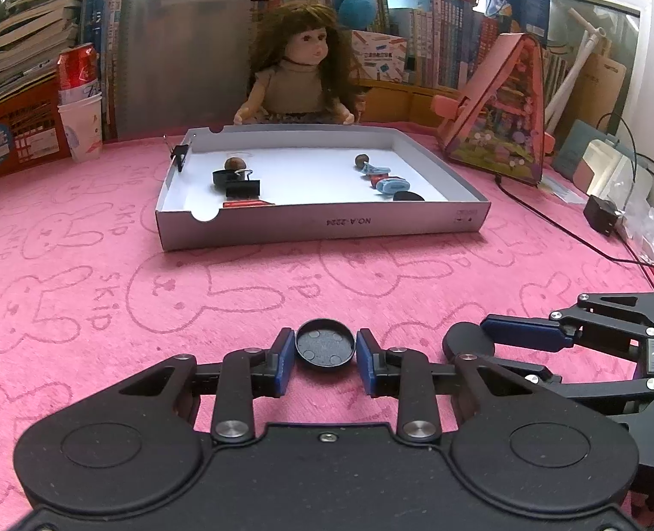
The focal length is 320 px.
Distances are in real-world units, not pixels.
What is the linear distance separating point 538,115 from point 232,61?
1.663ft

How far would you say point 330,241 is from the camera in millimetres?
260

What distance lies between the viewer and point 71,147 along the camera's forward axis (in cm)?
35.0

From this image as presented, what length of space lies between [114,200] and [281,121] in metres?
0.28

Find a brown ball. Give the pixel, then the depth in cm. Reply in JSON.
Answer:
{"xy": [235, 163], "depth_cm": 32.3}

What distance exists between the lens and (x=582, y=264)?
28.8 cm

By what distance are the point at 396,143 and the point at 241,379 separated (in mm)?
442

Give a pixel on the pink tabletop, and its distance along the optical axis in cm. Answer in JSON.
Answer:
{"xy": [243, 280], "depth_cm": 21.4}

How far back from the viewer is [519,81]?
36.8 cm

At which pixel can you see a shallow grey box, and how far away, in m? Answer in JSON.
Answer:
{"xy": [321, 222], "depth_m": 0.247}

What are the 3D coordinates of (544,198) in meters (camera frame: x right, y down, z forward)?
(0.354, -0.106, 0.424)

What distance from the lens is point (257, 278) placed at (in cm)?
21.7

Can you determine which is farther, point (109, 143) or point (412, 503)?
point (109, 143)

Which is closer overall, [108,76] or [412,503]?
[412,503]

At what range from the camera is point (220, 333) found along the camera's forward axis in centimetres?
17.8

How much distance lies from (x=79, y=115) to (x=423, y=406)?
0.52 m

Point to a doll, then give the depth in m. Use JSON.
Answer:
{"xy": [301, 75], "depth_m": 0.418}

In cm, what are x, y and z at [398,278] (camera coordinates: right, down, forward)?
(5.4, 1.0, 23.5)

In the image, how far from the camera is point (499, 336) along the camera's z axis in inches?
6.86

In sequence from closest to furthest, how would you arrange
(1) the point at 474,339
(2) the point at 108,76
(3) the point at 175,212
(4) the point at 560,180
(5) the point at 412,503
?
1. (5) the point at 412,503
2. (1) the point at 474,339
3. (3) the point at 175,212
4. (2) the point at 108,76
5. (4) the point at 560,180

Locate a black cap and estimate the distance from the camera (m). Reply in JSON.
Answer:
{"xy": [325, 343], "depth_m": 0.169}

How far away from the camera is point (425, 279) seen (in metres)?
0.24
